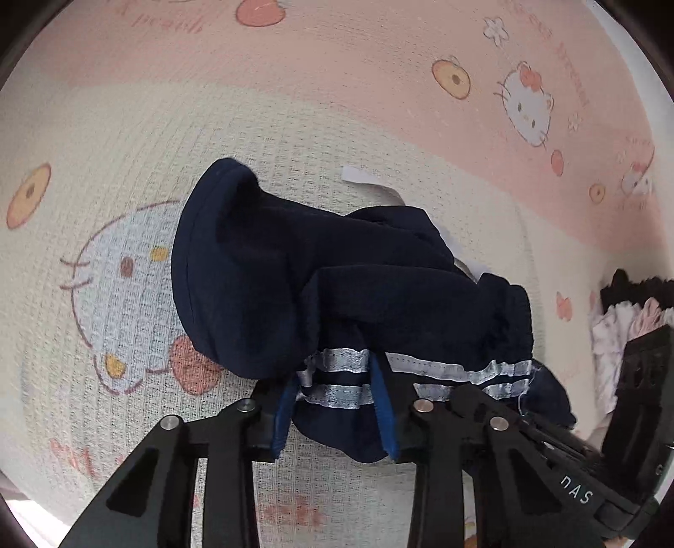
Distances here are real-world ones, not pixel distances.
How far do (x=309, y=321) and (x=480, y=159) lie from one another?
286 mm

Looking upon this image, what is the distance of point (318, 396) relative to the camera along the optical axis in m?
0.106

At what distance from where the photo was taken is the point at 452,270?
147mm

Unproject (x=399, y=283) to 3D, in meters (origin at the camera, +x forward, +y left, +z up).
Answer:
(0.112, -0.029, 0.001)

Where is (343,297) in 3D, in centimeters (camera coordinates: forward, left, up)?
(10.5, -0.4, -0.5)

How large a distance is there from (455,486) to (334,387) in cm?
6.8

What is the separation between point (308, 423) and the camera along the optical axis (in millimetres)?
111

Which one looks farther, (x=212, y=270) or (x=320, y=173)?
(x=320, y=173)

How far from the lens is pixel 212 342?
0.289ft

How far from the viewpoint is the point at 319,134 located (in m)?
0.172

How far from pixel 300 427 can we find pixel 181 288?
0.085 m

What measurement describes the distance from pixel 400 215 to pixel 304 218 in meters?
0.071

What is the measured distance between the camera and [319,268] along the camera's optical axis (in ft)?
0.366

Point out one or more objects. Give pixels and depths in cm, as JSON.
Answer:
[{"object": "navy garment", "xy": [295, 287], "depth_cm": 10.1}, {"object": "pink-and-cream cartoon blanket", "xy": [295, 106], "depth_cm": 17.4}]

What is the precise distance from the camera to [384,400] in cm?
8.2

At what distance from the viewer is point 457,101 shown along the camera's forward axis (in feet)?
0.845

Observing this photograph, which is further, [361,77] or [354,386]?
[361,77]

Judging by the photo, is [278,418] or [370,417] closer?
[278,418]
